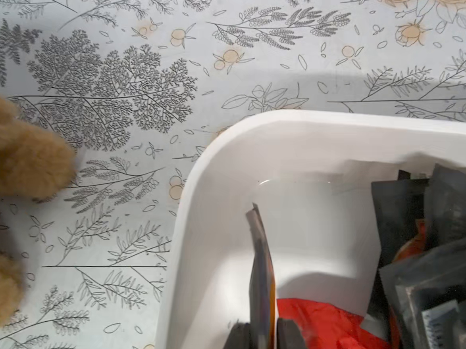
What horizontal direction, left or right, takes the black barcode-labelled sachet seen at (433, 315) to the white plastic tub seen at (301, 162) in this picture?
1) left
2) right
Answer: 1) left
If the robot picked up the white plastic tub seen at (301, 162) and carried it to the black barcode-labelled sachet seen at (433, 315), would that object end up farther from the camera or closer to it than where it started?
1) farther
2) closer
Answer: 2) closer
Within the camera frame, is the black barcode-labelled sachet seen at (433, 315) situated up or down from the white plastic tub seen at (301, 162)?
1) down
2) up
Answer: 1) down
